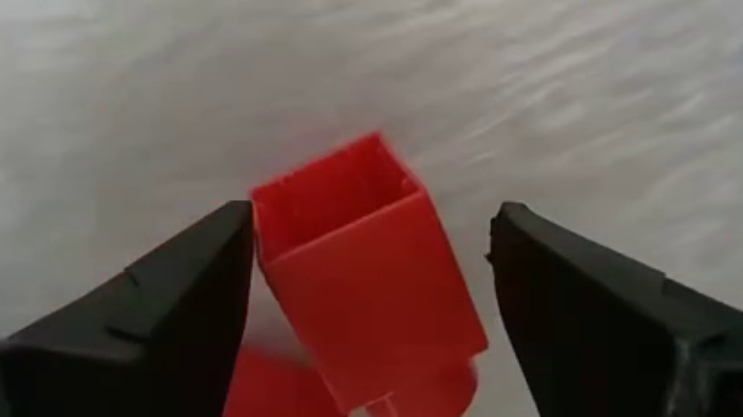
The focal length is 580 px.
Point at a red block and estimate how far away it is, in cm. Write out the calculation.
Location: (355, 253)
Edge pixels: (298, 332), (453, 258)
Size in pixels = sqrt((453 - 298)^2 + (332 - 258)^2) = 172 px
Actual size: about 3.0 cm
Depth = focal length * actual size / size in pixels = 580 * 3.0 / 172 = 10.1 cm
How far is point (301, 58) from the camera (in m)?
0.116
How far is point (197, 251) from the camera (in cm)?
8.2
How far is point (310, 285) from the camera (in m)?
0.099
